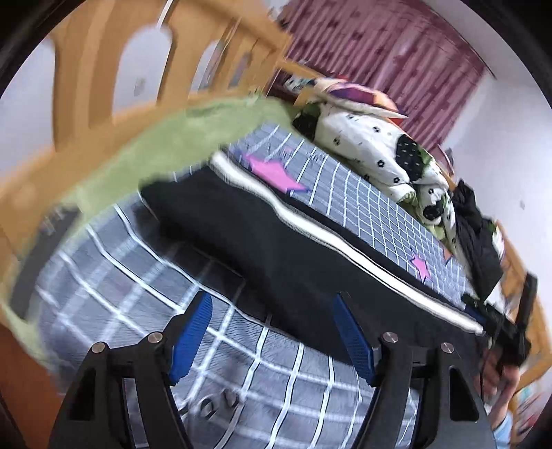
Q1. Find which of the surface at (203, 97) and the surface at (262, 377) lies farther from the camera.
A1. the surface at (203, 97)

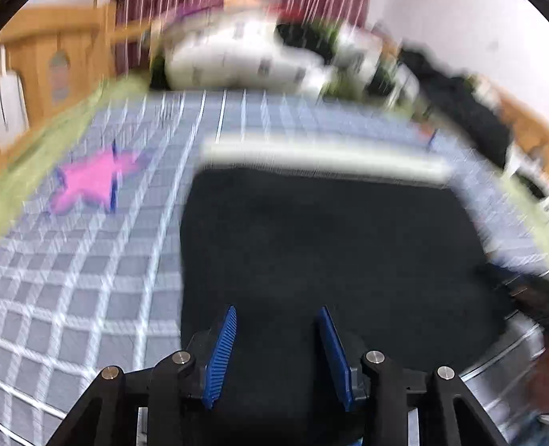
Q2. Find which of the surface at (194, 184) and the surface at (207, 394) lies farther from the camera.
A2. the surface at (194, 184)

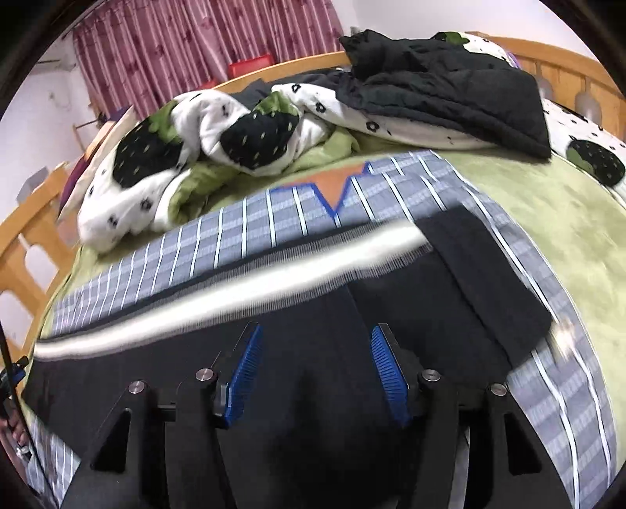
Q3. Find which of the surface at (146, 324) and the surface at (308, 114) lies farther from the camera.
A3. the surface at (308, 114)

